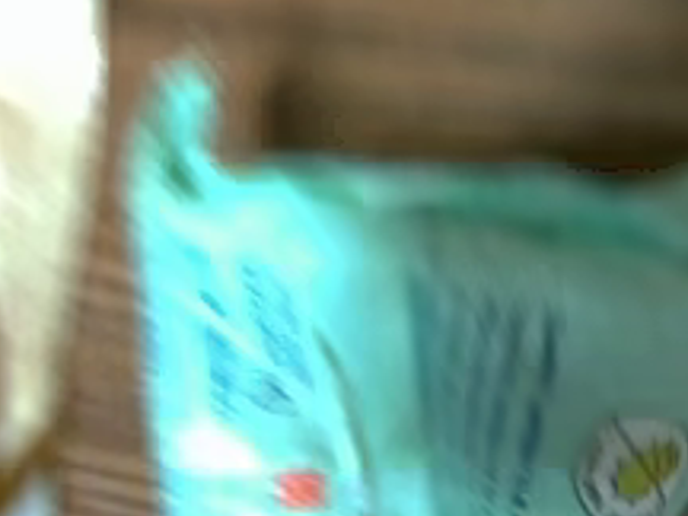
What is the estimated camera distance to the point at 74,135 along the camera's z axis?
0.535 ft

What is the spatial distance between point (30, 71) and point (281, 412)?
0.229 feet

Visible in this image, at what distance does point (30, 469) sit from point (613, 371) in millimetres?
114

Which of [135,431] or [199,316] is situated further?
[135,431]

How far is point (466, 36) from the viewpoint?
0.129 meters

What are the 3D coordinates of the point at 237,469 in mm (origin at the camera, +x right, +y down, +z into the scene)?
(-12, 25, 123)

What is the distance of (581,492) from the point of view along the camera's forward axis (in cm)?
9.9

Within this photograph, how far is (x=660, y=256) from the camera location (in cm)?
9.6

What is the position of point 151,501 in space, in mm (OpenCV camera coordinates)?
(-30, 40, 175)

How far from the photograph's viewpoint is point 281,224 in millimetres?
110

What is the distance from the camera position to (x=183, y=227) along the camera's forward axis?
0.116 meters

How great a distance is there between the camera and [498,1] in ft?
0.414

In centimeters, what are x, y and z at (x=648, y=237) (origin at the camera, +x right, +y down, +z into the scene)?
(3.0, -0.2, 9.8)

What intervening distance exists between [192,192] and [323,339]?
0.070 ft

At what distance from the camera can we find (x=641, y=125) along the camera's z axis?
4.74 inches

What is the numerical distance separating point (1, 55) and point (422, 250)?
82mm

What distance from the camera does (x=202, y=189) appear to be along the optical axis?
117mm

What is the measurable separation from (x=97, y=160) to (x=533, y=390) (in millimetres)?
88

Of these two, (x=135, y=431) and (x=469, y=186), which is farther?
(x=135, y=431)
